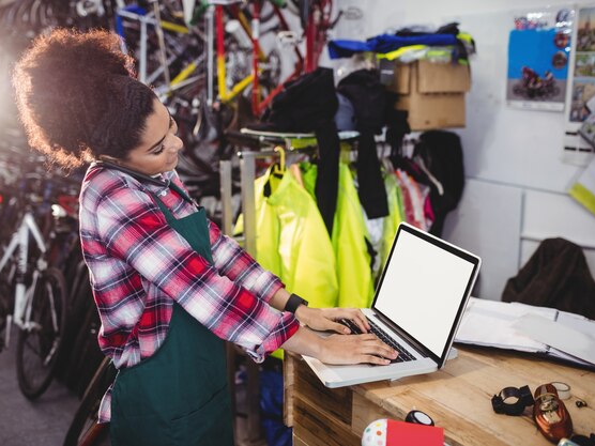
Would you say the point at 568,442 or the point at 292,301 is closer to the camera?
the point at 568,442

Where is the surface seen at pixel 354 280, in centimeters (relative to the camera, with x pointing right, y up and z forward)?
(23, -23, 234)

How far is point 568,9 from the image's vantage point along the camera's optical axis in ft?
7.85

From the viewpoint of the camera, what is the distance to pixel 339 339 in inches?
53.7

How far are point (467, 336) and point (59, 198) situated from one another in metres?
2.45

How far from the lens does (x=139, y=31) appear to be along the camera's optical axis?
5408 millimetres

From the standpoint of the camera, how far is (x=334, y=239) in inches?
93.4

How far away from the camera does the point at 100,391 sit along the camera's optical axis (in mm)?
1913

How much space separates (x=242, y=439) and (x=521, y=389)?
166cm

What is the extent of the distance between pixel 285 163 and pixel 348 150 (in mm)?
275

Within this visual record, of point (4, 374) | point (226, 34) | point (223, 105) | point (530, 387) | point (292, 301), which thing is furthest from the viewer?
point (226, 34)

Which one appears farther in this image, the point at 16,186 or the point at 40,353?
the point at 16,186

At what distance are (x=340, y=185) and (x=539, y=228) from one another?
0.97 metres

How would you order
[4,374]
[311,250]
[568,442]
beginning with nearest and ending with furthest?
1. [568,442]
2. [311,250]
3. [4,374]

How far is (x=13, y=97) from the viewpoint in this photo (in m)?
1.43

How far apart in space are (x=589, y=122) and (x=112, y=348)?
204 centimetres

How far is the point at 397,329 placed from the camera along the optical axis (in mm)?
1521

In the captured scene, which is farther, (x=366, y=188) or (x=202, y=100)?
(x=202, y=100)

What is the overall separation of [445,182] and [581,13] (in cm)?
91

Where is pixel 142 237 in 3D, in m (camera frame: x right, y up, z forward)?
(-0.32, -0.03, 1.21)

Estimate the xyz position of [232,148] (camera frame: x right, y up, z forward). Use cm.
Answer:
(-42, 48, 377)

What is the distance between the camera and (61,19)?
546 centimetres

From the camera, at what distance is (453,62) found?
2.47 meters
